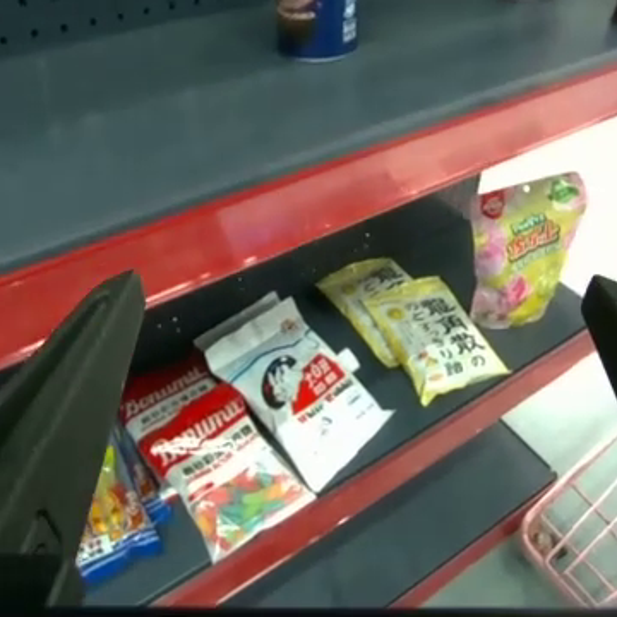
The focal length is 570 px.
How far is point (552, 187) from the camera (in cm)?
72.1
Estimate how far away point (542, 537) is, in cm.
97.3
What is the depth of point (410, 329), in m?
0.755
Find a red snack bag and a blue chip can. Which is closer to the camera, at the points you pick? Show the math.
Red snack bag: pixel (209, 453), depth ≈ 61.6 cm
Blue chip can: pixel (316, 28), depth ≈ 42.8 cm
Compare the depths: 42.8 < 61.6
Answer: blue chip can
